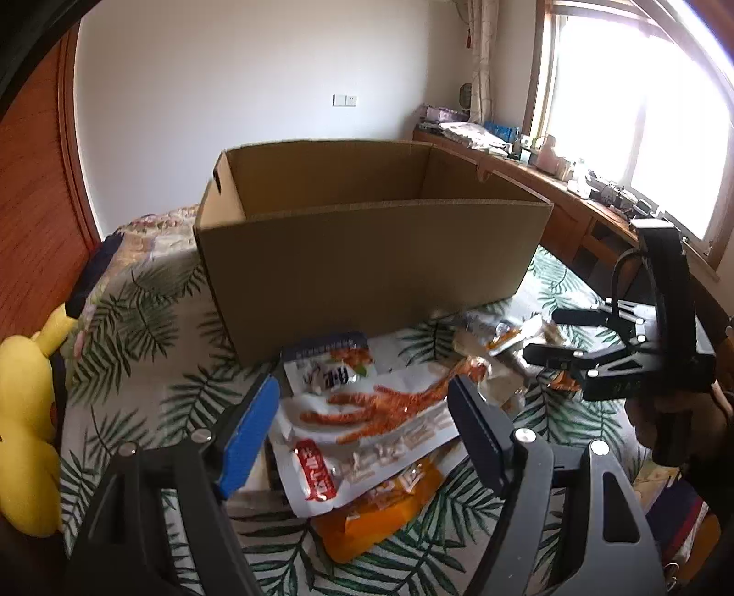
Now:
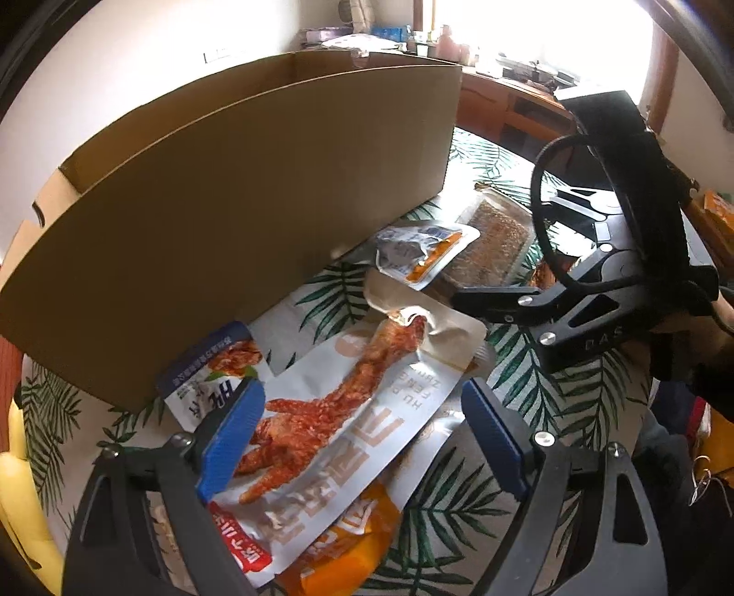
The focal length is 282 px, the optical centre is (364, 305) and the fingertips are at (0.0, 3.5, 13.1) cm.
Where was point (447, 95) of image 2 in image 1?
[540, 226]
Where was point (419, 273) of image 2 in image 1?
[492, 346]
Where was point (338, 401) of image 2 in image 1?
[425, 397]
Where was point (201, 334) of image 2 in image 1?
[326, 331]
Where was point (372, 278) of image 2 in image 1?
[459, 334]
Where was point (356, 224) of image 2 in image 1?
[451, 298]
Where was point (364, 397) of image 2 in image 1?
[443, 398]
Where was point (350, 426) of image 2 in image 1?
[430, 412]
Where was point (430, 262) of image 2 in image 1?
[500, 341]
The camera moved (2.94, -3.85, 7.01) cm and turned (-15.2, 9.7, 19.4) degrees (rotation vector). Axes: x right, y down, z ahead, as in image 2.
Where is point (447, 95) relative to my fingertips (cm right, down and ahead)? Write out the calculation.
Match in image 1: (540, 226)
Lens distortion: too large to triangulate
Depth by eye ≈ 14.6 cm
Right of the camera ≈ 5.6 cm
Down from the camera ≈ -14.3 cm
From the fingertips = (right, down, depth) − fingertips = (5.6, -14.3, 14.6) − (0.0, 3.5, 13.1) = (5.6, -17.8, 1.5) cm
Between the fingers? no
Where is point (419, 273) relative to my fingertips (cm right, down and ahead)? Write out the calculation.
Match in image 1: (492, 346)
Lens distortion: small
Without the rotation = (492, 346) rotated by (15.2, -9.7, -19.4) degrees = (434, 237)
Shift in y = 237 − 273 = -36 px
Pixels from centre = 237 − 305 = -68 px
Depth = (focal length × move down − pixels from centre × move ahead) ÷ shift = (282 × (-3.85) − (-68) × 7.01) ÷ (-36) = (-1085.7 − (-476.68)) ÷ (-36) = -609.02 ÷ (-36) = 16.9 cm
Right of the camera = (x − centre x) × depth ÷ focal length = (419 − 364) × 16.9 ÷ 282 = 3.3 cm
Down from the camera = (y − centre y) × depth ÷ focal length = (273 − 305) × 16.9 ÷ 282 = -1.9 cm
From the fingertips = (right, down, depth) − fingertips = (3.3, -1.9, 16.9) − (0.0, 3.5, 13.1) = (3.3, -5.4, 3.8) cm
Between the fingers? no
